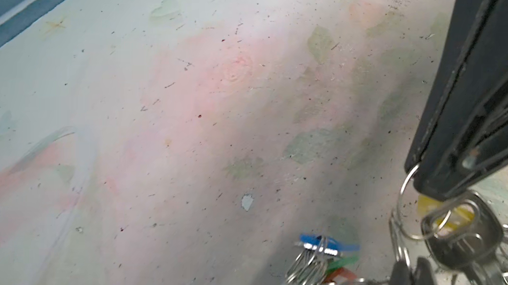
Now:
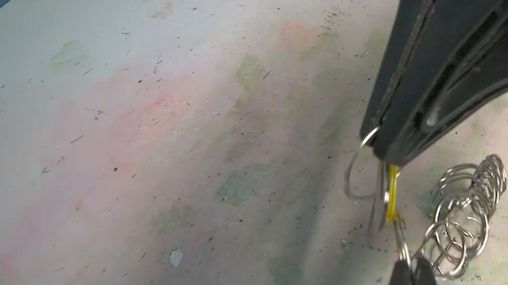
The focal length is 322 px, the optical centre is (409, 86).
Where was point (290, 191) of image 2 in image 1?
[351, 158]
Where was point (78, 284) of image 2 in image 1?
[165, 211]
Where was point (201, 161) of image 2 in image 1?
[273, 119]
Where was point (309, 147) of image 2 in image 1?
[370, 119]
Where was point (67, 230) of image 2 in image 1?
[158, 163]
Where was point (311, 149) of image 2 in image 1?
[373, 121]
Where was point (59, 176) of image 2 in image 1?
[154, 115]
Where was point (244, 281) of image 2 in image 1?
[305, 234]
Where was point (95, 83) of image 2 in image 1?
[186, 37]
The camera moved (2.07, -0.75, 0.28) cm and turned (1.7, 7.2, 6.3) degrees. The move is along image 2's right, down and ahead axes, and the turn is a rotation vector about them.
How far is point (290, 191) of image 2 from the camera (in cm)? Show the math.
Match in image 1: (351, 158)
Lens distortion: small, but non-square pixels can throw off triangulation
Depth ≈ 26.9 cm
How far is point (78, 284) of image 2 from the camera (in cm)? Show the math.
Match in image 1: (165, 211)
Lens distortion: small, but non-square pixels can throw off triangulation
Depth ≈ 23.5 cm
